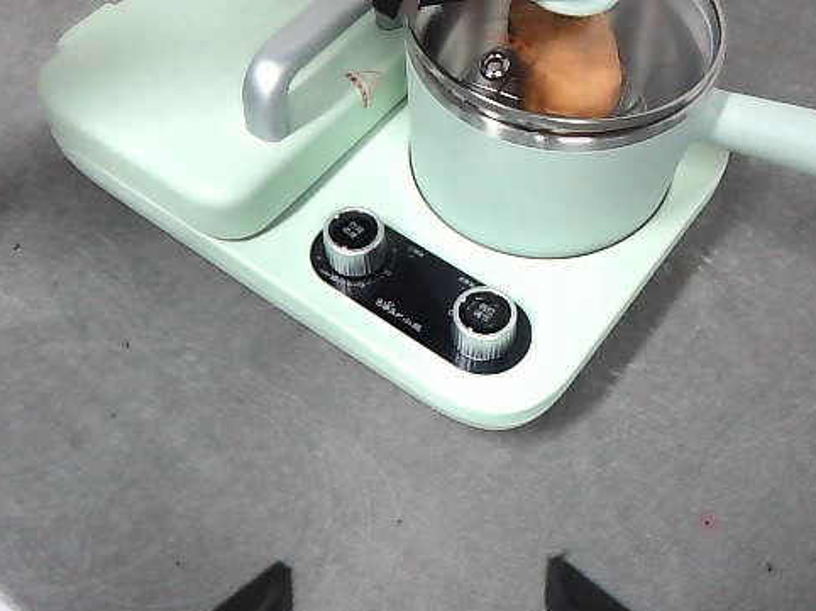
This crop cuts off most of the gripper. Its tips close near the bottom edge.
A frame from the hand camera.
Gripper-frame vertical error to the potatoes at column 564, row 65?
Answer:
The gripper's vertical error to the potatoes at column 564, row 65, expressed in its own frame, is 9.1 cm up.
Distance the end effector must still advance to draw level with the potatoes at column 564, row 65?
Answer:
Along the gripper's pointing direction, the potatoes at column 564, row 65 lies ahead of the fingertips by 29.9 cm.
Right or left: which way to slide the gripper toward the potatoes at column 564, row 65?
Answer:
To grasp the potatoes at column 564, row 65, the jaws have to slide right.
